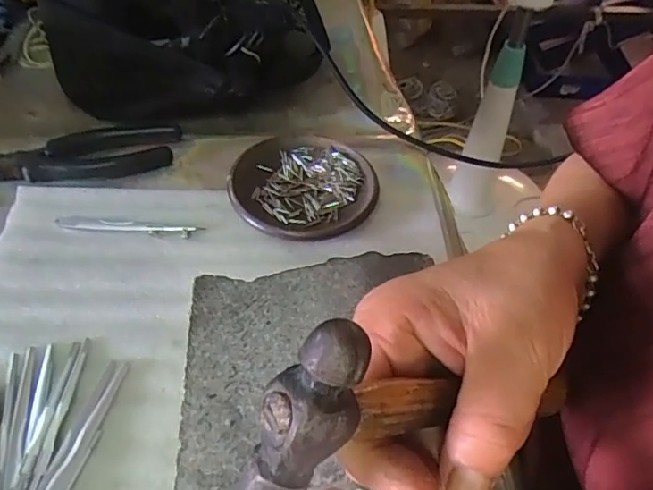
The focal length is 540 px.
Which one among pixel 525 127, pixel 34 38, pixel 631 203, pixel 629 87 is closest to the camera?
pixel 631 203

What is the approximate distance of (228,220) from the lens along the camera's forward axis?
407mm

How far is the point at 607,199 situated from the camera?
0.29 metres

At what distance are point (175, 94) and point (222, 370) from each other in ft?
0.99

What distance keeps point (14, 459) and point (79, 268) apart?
131 mm

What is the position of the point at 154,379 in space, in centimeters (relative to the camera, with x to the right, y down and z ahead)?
(-10.5, 8.2, 32.8)

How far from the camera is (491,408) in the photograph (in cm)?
16.4

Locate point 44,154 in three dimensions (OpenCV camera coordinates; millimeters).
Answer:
(-224, -72, 429)

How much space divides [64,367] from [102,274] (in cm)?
7.2

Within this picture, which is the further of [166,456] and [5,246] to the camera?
[5,246]

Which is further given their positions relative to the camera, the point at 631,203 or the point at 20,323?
the point at 20,323

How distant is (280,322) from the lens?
0.29m

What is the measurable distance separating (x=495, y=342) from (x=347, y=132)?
13.78 inches

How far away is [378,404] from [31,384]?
253 mm

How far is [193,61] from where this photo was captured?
47.9cm

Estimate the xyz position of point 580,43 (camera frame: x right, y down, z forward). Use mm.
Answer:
(664, -527, 1398)

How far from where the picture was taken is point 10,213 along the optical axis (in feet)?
1.31

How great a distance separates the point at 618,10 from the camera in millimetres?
1407

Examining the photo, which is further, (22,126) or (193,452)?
(22,126)

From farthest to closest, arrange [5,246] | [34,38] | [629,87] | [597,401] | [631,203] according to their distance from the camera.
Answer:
[34,38] → [5,246] → [629,87] → [631,203] → [597,401]

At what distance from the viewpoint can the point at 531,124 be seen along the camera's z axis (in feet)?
4.62

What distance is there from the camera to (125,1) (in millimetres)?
491

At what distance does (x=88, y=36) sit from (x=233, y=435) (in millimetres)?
374
